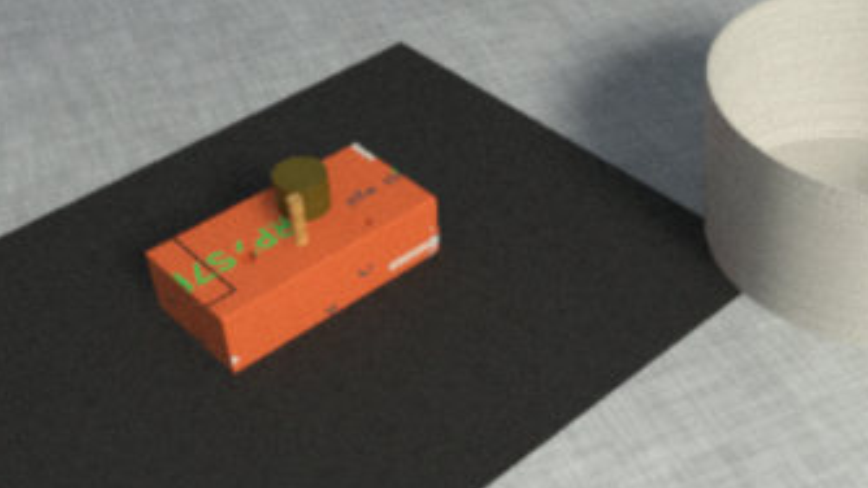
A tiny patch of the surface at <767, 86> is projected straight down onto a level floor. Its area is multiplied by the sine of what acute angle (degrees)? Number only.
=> 7
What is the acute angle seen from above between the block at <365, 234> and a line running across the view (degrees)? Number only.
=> 41
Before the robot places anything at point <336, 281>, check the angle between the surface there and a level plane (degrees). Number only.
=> 90
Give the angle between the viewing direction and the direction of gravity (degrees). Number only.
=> 50
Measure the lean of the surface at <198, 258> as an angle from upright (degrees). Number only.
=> 90
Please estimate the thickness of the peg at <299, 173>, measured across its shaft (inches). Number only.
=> 1
